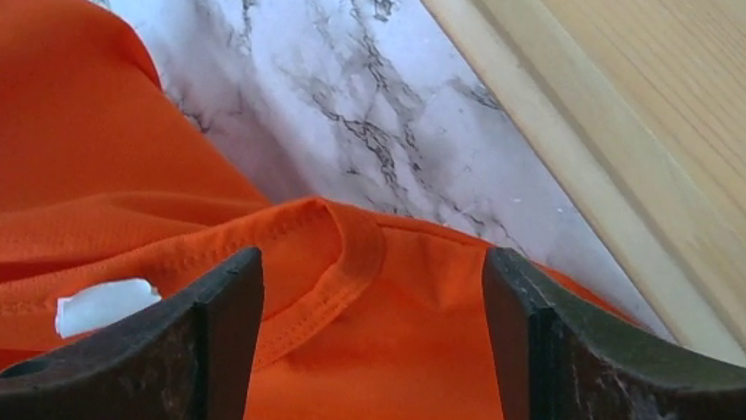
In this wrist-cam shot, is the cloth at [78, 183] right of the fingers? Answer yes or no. no
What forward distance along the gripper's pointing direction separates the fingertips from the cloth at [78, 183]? roughly 0.04 m
